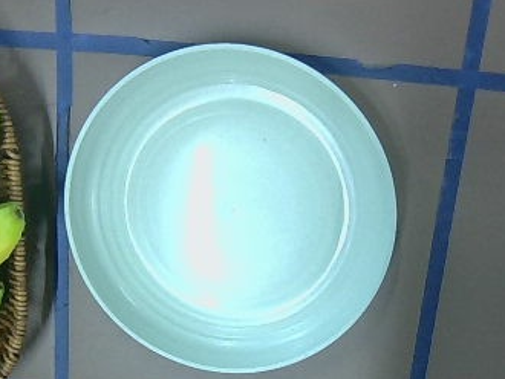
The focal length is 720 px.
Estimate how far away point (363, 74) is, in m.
0.41
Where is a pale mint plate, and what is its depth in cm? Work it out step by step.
Position in the image: (231, 202)
Edge pixels: (66, 208), (395, 208)
Apparent size = 395 - 66 = 329 px
Actual size ~ 19.5 cm
Distance from the camera = focal length * actual size / apparent size = 720 * 19.5 / 329 = 42.7 cm
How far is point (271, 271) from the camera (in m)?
0.44
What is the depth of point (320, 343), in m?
0.44
